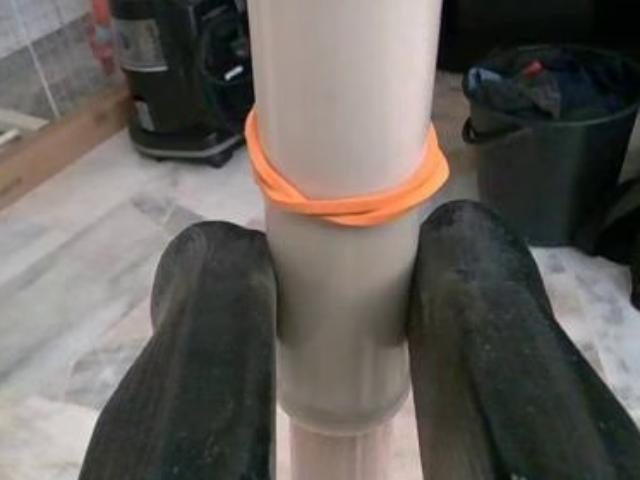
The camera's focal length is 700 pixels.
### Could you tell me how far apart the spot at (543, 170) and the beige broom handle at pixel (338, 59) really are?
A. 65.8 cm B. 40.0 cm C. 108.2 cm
C.

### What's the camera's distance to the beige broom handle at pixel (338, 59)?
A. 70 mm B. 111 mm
A.

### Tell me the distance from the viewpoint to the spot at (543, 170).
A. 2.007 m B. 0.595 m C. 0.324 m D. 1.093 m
D.

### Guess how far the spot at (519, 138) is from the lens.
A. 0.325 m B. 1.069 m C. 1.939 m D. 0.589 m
B.

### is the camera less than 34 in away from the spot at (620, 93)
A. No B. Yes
A.

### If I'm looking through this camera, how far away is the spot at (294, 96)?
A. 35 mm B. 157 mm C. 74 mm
C.

